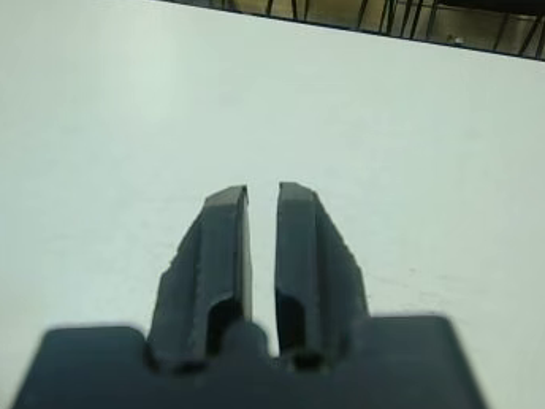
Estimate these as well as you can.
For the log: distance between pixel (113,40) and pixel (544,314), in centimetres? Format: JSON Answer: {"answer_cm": 48.1}
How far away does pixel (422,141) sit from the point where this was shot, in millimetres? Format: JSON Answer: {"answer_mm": 375}
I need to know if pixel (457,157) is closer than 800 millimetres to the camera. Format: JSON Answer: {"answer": true}
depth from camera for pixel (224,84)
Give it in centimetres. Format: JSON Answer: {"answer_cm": 44.3}
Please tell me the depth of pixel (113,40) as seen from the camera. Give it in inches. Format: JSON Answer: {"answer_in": 20.4}
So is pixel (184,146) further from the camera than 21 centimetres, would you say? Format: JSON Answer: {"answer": true}
